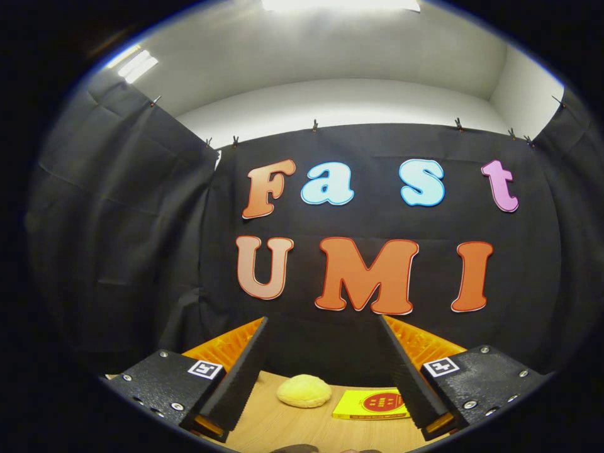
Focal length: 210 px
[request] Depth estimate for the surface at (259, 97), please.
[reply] Roughly 173.2cm
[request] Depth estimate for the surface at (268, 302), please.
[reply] Roughly 81.0cm
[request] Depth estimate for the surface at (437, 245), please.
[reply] Roughly 59.9cm
